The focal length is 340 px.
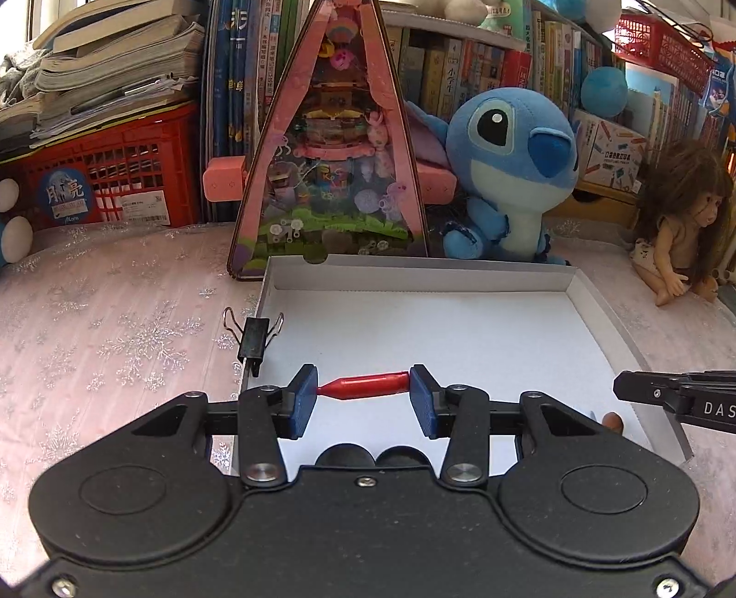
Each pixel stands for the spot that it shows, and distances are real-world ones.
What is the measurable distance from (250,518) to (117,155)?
384 mm

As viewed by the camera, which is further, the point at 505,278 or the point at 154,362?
the point at 505,278

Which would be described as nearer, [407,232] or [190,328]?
[190,328]

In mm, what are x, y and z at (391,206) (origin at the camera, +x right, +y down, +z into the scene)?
(21, -69, 279)

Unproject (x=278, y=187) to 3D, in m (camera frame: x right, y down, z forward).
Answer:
(-0.070, -0.082, 0.261)

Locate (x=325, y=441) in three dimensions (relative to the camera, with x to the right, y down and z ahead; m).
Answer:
(-0.023, 0.088, 0.185)

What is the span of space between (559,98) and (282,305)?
0.452 meters

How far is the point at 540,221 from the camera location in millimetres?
305

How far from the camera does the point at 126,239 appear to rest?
1.009 ft

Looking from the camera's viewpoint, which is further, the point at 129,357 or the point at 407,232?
the point at 407,232

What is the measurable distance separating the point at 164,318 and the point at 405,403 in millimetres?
194

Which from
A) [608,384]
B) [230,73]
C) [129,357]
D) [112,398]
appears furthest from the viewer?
[230,73]

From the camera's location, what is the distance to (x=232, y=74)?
26.9cm

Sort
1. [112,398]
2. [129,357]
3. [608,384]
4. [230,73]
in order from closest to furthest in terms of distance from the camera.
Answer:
[112,398], [129,357], [608,384], [230,73]

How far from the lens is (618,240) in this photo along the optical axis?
418 mm

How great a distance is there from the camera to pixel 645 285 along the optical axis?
0.364 m

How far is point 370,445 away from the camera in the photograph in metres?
0.186

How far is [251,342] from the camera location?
0.637 feet

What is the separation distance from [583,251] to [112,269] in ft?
1.821

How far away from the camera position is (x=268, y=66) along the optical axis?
274 millimetres

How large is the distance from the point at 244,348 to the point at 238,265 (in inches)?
4.54

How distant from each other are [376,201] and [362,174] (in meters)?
0.026

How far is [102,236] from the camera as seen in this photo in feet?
0.979
